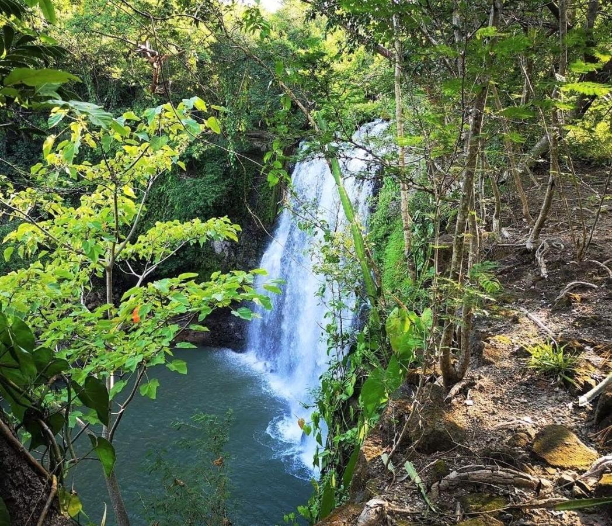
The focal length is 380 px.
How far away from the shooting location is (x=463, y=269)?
2732mm

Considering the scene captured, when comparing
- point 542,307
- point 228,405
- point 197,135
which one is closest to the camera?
point 197,135

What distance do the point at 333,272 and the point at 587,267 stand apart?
6.98ft

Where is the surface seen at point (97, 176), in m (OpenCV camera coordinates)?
(-1.50, -0.62, 2.75)

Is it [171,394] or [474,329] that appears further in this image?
[171,394]

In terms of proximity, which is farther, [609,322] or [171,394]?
[171,394]

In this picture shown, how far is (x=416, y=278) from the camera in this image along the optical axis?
12.4ft

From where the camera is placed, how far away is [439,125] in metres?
1.87

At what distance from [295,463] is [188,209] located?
7221mm

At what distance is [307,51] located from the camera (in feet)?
5.91

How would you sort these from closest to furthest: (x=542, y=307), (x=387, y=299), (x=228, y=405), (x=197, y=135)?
(x=197, y=135) < (x=542, y=307) < (x=387, y=299) < (x=228, y=405)

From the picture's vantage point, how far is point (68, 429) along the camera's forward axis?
1.51m

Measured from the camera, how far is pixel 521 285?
3303 millimetres

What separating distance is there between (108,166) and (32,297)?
903 mm

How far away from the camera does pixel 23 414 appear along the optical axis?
3.58 ft

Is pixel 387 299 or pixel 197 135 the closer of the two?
pixel 197 135

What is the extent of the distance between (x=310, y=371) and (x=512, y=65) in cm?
697

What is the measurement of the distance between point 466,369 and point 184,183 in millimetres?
9897

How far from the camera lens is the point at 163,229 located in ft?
10.5

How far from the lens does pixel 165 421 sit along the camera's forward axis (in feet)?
22.5

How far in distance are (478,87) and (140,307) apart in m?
1.93

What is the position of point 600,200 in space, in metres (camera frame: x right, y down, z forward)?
(2.20, -0.46, 2.85)

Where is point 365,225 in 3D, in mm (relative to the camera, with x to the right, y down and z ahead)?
(1043, -656, 6660)
